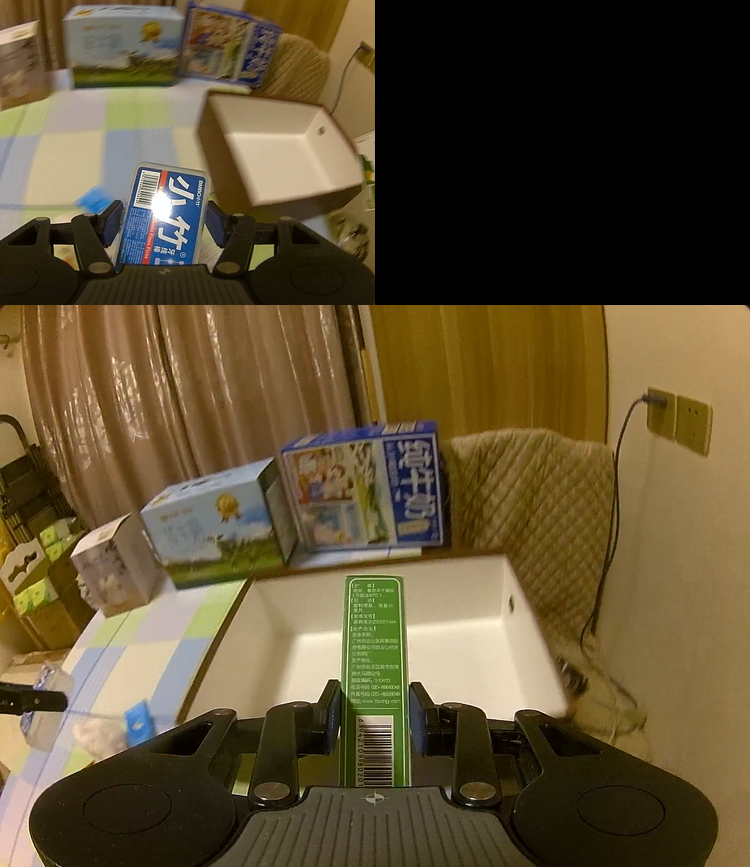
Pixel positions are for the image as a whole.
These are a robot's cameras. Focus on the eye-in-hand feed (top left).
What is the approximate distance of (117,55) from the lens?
0.47 meters

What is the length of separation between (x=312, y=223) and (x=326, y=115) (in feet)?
0.91

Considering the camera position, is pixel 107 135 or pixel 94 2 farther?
pixel 94 2

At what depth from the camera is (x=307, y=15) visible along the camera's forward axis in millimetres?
618

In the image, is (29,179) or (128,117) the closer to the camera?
(29,179)

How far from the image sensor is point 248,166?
45.7 cm

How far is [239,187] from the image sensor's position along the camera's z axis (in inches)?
11.33

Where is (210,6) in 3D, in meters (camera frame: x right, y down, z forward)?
(0.072, -0.400, 0.507)

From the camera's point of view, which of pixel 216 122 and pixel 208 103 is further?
pixel 208 103

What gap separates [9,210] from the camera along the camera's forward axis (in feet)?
0.90

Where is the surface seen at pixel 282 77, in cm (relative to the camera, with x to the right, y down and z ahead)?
(36.3, -27.8, 73.5)

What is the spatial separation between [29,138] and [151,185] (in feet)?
1.29

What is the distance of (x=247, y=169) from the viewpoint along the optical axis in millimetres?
450

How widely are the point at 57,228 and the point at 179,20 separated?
50.1 cm

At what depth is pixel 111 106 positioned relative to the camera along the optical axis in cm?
49.4

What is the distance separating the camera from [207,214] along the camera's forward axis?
0.446ft

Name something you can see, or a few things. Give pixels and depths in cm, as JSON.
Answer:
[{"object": "blue floss pick box", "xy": [167, 212], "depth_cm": 13.5}]

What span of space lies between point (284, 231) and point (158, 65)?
525 mm
